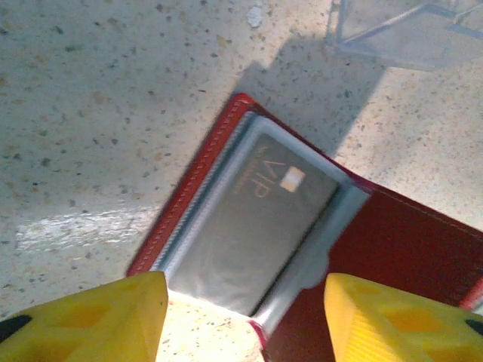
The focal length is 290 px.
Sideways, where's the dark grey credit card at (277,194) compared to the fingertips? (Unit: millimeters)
Right 16 mm
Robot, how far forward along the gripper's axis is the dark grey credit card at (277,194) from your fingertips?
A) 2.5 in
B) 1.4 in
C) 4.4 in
A
